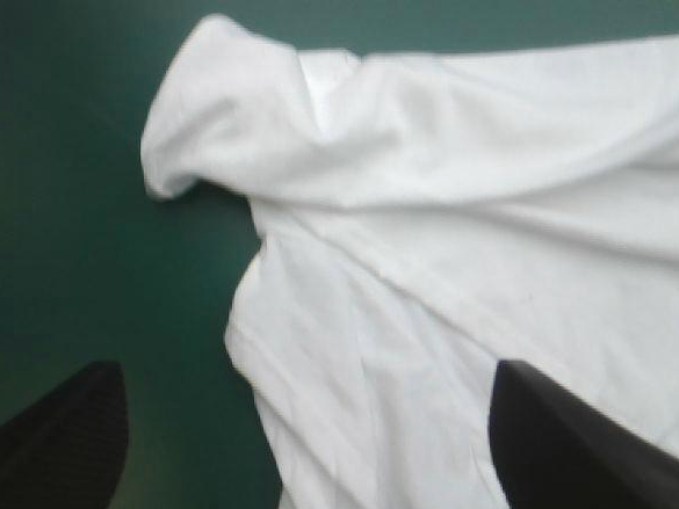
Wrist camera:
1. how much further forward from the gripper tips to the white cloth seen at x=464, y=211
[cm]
approximately 21.3 centimeters
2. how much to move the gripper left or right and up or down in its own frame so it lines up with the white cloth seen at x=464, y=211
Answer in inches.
right by 3.6 inches; down by 0.9 inches
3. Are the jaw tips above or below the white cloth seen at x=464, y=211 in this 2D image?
below
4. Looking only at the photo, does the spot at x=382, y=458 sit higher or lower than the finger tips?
lower
